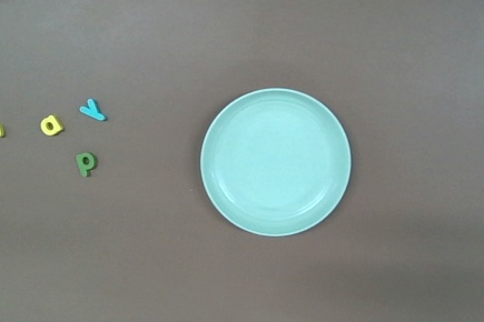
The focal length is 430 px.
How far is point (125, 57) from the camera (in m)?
0.576
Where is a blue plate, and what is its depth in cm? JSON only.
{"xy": [276, 160], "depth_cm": 58.8}
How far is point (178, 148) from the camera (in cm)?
59.8
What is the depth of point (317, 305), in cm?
63.0
